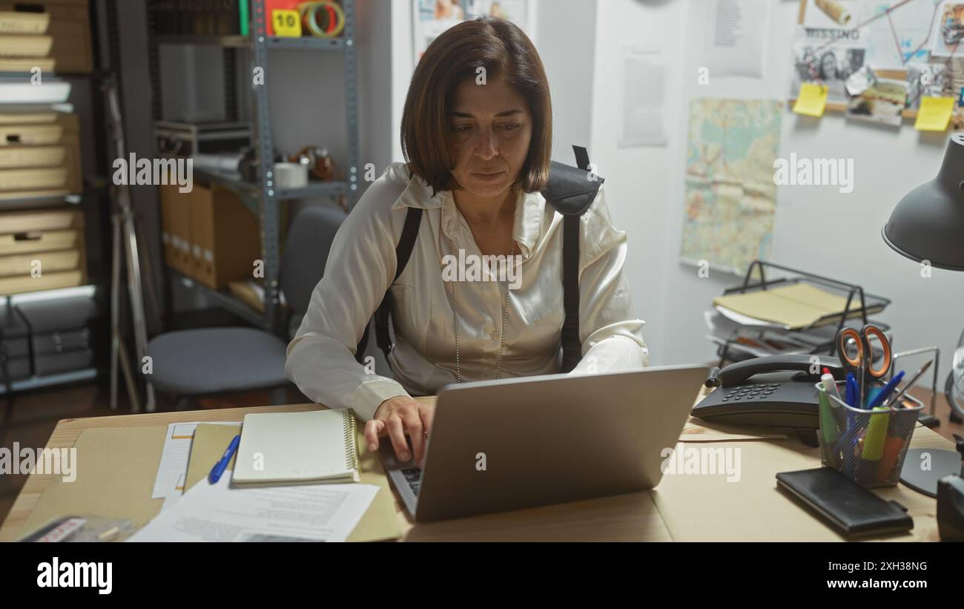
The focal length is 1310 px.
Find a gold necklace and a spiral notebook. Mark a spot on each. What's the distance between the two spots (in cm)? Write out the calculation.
Gold necklace: pixel (456, 318), depth ≈ 212.8 cm
Spiral notebook: pixel (297, 449), depth ≈ 174.1 cm
Difference across the image ≈ 26.6 cm
Depth difference = 212.8 - 174.1 = 38.7 cm
Straight-line distance = √(difference across the image² + depth difference²) = √(26.6² + 38.7²) = 47.0 cm
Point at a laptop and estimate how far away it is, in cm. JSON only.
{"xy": [545, 440], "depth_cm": 157.5}
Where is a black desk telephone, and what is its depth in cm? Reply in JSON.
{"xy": [767, 390], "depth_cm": 187.3}
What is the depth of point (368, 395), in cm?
185.9
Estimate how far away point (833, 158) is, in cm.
276.5
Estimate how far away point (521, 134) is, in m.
2.053
